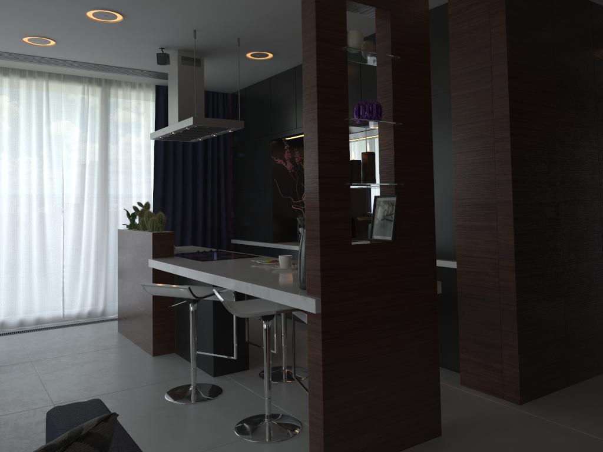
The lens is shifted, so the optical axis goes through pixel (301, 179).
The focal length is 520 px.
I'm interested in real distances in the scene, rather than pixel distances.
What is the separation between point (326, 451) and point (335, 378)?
0.97 feet

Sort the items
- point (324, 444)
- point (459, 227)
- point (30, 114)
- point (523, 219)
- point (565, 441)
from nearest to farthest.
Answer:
1. point (324, 444)
2. point (565, 441)
3. point (523, 219)
4. point (459, 227)
5. point (30, 114)

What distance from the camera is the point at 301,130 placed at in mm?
5094

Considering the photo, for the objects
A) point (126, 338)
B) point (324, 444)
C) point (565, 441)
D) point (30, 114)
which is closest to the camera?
point (324, 444)

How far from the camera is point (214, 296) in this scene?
342 cm

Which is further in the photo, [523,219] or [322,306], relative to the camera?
[523,219]

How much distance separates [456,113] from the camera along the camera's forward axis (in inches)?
132

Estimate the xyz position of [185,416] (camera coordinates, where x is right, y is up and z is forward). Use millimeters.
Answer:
(-640, -1314, 2877)

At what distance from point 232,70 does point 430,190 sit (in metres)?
3.24

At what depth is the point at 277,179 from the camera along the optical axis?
5599 millimetres

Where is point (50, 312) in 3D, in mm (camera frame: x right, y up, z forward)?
(-2534, -1339, 5248)

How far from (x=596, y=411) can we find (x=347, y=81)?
7.46ft

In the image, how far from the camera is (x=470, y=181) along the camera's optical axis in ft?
10.7

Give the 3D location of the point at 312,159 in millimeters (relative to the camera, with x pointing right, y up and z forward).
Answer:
(48, 90, 2289)

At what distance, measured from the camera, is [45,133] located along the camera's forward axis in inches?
210

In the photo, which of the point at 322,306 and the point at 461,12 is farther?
the point at 461,12

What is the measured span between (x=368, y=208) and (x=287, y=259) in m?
2.20

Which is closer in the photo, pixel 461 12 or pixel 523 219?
pixel 523 219

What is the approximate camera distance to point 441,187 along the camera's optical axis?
3631 mm

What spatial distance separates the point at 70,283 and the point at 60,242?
0.45m

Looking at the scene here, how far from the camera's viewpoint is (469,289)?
3.26 m

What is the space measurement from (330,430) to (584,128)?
2.61m

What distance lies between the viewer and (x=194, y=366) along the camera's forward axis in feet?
10.6
